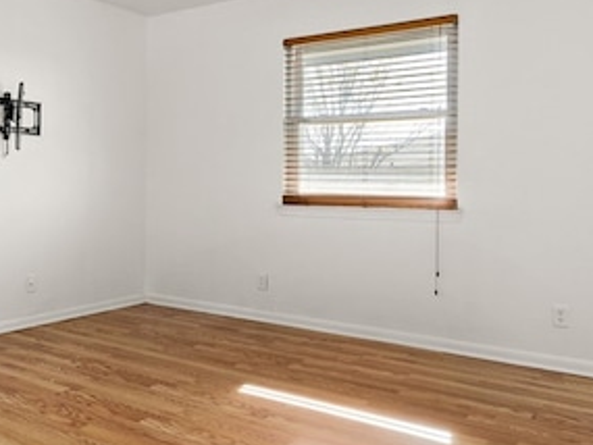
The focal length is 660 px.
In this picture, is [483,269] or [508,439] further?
[483,269]

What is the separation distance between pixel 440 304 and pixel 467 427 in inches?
57.9

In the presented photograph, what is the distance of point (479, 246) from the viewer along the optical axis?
4435 millimetres

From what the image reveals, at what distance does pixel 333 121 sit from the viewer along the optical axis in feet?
16.0

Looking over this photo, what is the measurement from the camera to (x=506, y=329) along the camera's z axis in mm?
4364

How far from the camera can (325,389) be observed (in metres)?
3.55

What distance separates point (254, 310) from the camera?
17.3ft

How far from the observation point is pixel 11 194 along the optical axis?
14.6ft

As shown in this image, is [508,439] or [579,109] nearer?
[508,439]

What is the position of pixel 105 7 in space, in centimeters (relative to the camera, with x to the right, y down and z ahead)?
(-160, -181, 522)

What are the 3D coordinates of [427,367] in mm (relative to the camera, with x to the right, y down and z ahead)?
(726, 832, 4100)

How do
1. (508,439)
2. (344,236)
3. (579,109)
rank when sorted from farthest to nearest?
(344,236), (579,109), (508,439)

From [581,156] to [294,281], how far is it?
207 cm

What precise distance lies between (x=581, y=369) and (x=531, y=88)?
1651 millimetres

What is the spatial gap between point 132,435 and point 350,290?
7.82 ft

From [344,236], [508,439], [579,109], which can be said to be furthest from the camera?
[344,236]

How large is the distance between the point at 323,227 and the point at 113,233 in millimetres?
1809

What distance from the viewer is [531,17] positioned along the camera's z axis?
422 centimetres

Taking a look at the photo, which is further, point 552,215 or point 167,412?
point 552,215

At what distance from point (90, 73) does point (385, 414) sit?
11.5 feet

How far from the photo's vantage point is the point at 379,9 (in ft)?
15.3

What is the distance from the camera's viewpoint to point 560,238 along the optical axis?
421cm

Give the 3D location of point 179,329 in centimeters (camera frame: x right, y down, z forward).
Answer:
(-87, 78, 479)
